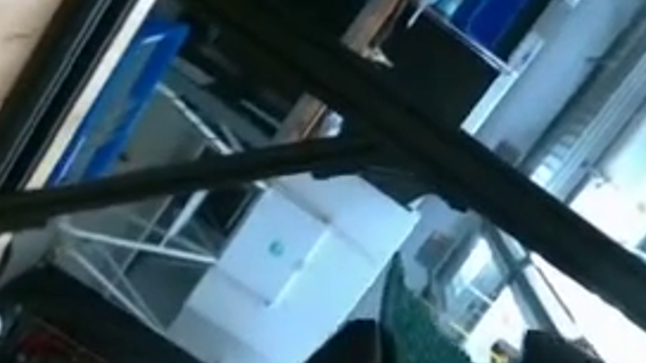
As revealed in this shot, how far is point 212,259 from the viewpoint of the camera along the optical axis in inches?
190.16

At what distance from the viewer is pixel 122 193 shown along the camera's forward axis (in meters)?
0.533

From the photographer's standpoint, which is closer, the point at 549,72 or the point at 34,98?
the point at 34,98

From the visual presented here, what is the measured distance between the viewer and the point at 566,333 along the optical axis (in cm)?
319.8

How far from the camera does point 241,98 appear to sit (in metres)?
3.279

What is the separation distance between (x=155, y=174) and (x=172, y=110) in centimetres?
443.8

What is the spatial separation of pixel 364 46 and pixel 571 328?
66.09 inches

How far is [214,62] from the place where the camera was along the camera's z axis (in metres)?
3.222

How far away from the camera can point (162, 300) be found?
200.69 inches

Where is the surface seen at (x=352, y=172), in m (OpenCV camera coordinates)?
(0.021, -0.006, 0.519)

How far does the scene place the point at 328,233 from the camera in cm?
477.3

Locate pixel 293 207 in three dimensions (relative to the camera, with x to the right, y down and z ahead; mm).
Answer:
(-172, 166, 4748)

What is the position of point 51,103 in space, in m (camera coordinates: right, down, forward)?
(-0.194, -0.056, 0.571)

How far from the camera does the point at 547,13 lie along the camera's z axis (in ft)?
13.907

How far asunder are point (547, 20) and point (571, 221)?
13.156 ft

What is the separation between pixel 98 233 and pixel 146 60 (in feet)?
9.610

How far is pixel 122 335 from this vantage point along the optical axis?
4572 mm

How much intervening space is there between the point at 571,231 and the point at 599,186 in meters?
4.157

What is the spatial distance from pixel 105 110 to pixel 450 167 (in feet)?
5.467
